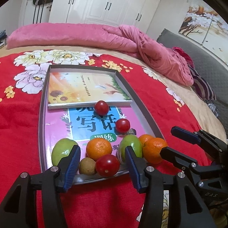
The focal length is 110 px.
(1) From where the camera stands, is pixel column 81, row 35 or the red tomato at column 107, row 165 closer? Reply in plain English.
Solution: It looks like the red tomato at column 107, row 165 is nearer.
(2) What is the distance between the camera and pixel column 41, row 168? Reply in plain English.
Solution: Depth: 9.5 centimetres.
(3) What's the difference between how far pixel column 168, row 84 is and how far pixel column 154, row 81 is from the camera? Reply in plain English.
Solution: 11.8 centimetres.
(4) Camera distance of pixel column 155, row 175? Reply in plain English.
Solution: The camera is 6.6 centimetres from pixel column 155, row 175.
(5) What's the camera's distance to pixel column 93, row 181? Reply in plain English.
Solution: About 11.1 centimetres.
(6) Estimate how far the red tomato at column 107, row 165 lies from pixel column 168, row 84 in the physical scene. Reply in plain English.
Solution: Roughly 60.3 centimetres.
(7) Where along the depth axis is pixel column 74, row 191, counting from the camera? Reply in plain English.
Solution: Somewhere near 11.7 centimetres.
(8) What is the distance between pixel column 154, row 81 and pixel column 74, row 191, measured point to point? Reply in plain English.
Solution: About 48.1 centimetres.
